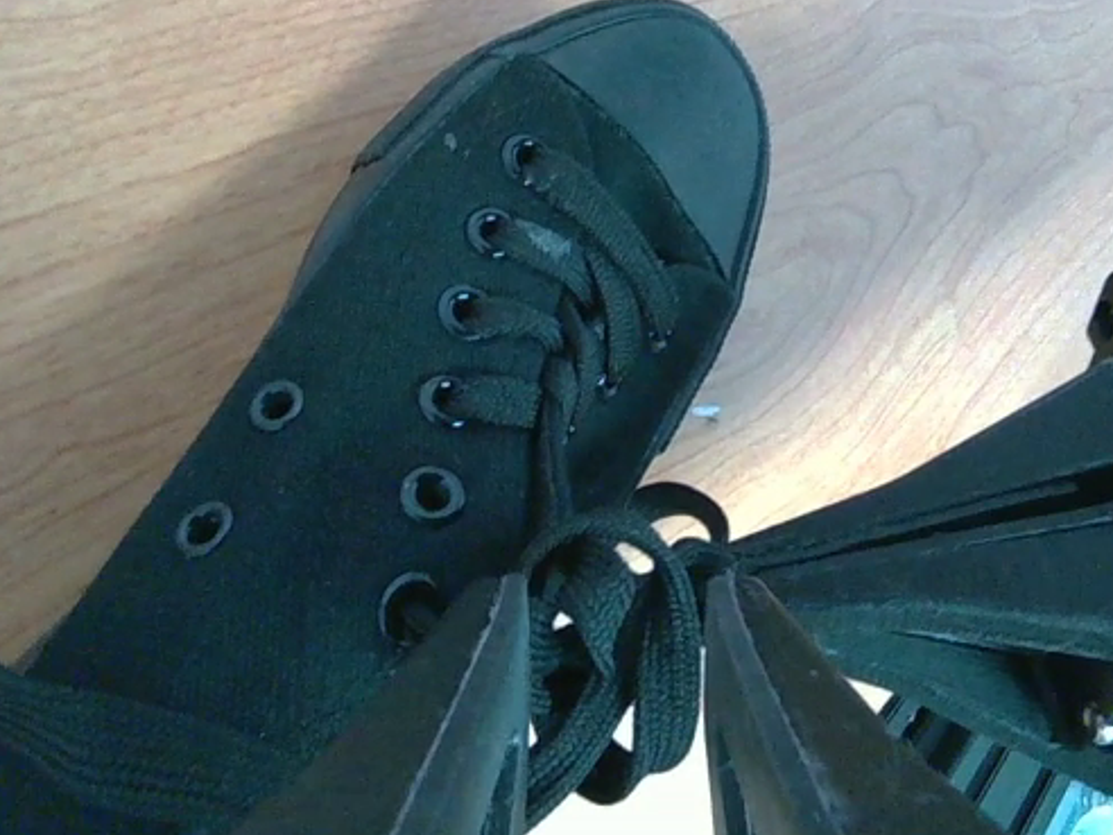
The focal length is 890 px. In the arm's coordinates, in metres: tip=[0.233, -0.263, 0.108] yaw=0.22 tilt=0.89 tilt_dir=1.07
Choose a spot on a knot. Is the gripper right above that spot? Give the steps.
Knot: at (625, 652)
Going straight down, the gripper lands at: (445, 595)
Gap right in the picture ≈ 0.017 m
Gap up in the picture ≈ -0.007 m
Picture right, in the arm's axes = (cos(yaw), sin(yaw)) = (cos(0.22), sin(0.22)) = (0.976, 0.218)
Picture up, in the arm's axes = (-sin(yaw), cos(yaw)) = (-0.218, 0.976)
Move = gap right × picture right + gap up × picture up = 0.017 × (0.976, 0.218) + (-0.007) × (-0.218, 0.976) = (0.018, -0.003) m
Target = tip + move = (0.233, -0.263) + (0.018, -0.003) = (0.251, -0.266) m
Distance to move = √(0.018² + (-0.003)²) = 0.018 m
Lined up (within 0.02 m)? 0.018 < 0.02, so yes
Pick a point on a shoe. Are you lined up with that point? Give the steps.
Shoe: at (494, 340)
Going straight down, the gripper lands at: (445, 595)
Gap right in the picture ≈ 0.013 m
Gap up in the picture ≈ 0.040 m
Picture right, in the arm's axes = (cos(yaw), sin(yaw)) = (cos(0.22), sin(0.22)) = (0.976, 0.218)
Picture up, in the arm's axes = (-sin(yaw), cos(yaw)) = (-0.218, 0.976)
Move = gap right × picture right + gap up × picture up = 0.013 × (0.976, 0.218) + 0.040 × (-0.218, 0.976) = (0.004, 0.042) m
Target = tip + move = (0.233, -0.263) + (0.004, 0.042) = (0.237, -0.221) m
Distance to move = √(0.004² + 0.042²) = 0.042 m
Lined up (within 0.02 m)? 0.042 ≥ 0.02, so no
